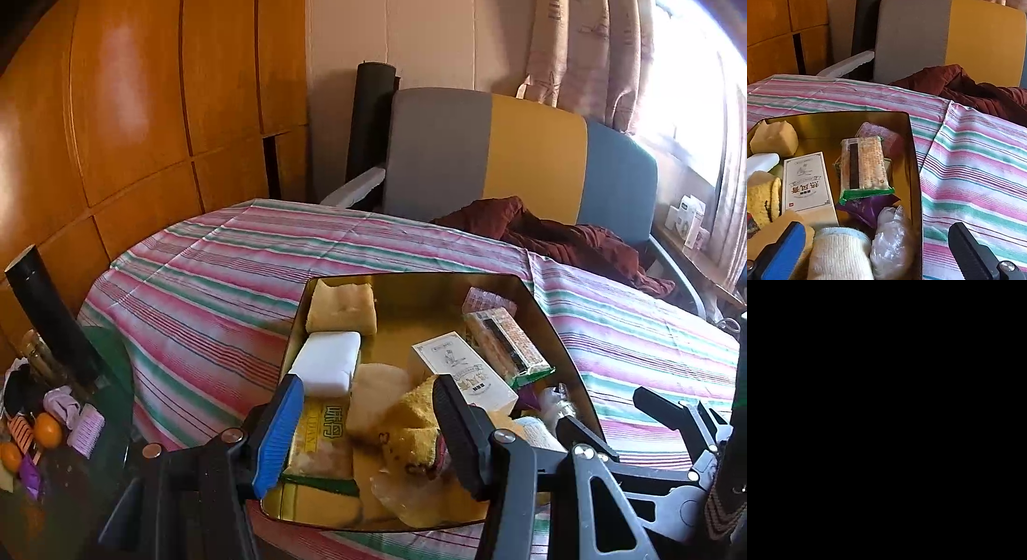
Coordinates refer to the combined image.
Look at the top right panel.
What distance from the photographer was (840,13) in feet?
4.077

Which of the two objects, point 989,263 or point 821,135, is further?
point 821,135

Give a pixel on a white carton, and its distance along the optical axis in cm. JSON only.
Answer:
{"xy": [807, 188], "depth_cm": 18.8}

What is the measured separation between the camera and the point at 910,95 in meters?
0.503

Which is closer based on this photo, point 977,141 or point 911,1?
point 977,141

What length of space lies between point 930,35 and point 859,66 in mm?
419

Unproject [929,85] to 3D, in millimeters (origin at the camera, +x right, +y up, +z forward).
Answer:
(129, 166, 588)

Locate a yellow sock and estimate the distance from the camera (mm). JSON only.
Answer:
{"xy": [755, 204], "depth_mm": 150}

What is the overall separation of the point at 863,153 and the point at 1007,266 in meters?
0.198

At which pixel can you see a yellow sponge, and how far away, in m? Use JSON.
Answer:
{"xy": [776, 137], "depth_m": 0.286}

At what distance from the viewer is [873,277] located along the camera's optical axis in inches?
5.25

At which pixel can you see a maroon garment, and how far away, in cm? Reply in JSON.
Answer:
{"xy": [991, 96], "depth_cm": 54.0}

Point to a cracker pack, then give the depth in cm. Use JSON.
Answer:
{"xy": [865, 164], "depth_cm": 22.1}

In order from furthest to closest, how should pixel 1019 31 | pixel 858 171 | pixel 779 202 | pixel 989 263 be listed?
pixel 1019 31
pixel 858 171
pixel 779 202
pixel 989 263

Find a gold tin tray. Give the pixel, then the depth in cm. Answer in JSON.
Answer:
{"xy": [914, 167], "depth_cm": 23.0}

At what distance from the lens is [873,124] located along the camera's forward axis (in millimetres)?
320

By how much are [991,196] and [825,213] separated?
0.723 feet

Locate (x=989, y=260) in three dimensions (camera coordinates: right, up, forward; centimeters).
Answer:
(4.5, -4.9, 6.6)

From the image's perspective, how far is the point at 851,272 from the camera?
0.125 metres

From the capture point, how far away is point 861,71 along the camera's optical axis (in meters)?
1.084

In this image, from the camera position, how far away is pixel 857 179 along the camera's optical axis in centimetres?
20.1

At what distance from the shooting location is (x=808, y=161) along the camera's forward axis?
0.746ft

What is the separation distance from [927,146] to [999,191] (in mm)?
138
